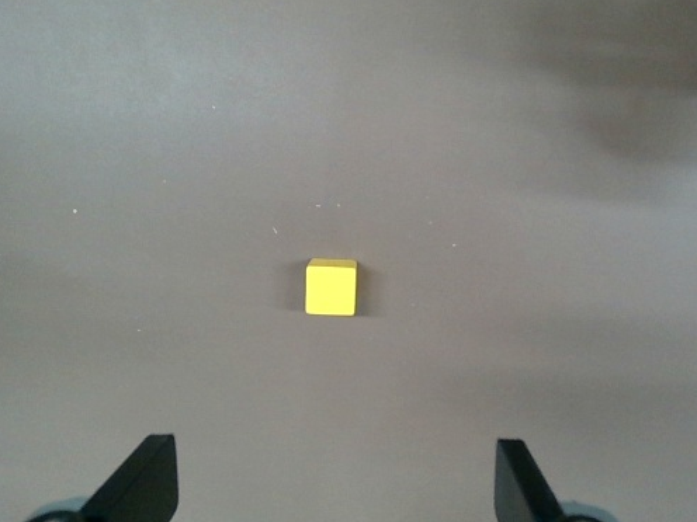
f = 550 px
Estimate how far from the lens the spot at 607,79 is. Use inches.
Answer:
21.2 inches
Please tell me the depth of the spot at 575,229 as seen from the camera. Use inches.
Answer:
22.4 inches
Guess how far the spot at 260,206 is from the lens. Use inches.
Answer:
23.2 inches
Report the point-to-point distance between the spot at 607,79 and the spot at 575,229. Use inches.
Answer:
6.2 inches
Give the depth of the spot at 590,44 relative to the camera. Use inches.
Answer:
21.0 inches
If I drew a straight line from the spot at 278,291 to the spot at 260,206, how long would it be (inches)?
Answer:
3.7 inches
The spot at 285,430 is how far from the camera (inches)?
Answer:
24.9 inches
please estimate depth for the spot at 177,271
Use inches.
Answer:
24.0 inches
